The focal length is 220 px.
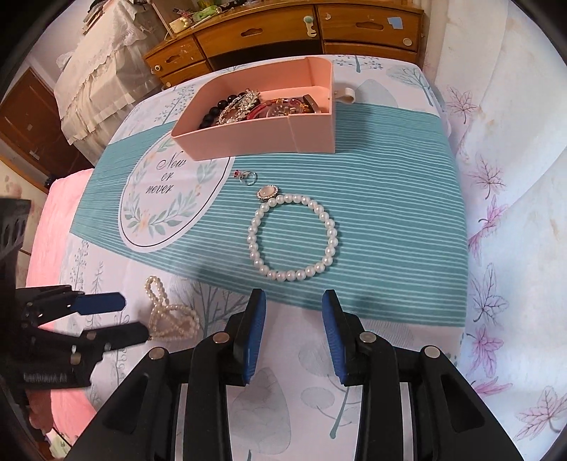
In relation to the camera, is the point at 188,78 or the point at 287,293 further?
the point at 188,78

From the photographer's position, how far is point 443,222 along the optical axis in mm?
151

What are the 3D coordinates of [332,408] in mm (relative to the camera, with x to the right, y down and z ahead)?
(29, 122, 126)

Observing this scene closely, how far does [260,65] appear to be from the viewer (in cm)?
20.7

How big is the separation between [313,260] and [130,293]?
8.16 inches

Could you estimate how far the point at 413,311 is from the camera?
138mm

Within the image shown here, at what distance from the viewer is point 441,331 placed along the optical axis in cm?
12.7

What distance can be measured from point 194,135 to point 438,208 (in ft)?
0.791

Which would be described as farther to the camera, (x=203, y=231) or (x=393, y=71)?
(x=393, y=71)

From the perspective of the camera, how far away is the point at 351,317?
95mm

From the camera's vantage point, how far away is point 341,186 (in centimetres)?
18.0

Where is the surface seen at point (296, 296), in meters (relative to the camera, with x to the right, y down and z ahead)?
(0.003, 0.039, 0.159)

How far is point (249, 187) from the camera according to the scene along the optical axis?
0.198m

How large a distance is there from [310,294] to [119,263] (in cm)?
23.9

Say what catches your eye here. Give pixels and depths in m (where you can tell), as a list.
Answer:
- small ring [247, 177]
- wooden dresser [283, 32]
- necklace [170, 319]
- pink box [255, 138]: 0.187 m
- pale oval pendant [268, 193]: 0.186 m
- round pearl bracelet [287, 276]

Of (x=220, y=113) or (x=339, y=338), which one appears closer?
(x=339, y=338)

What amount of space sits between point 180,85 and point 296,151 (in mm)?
395

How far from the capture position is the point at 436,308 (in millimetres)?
133
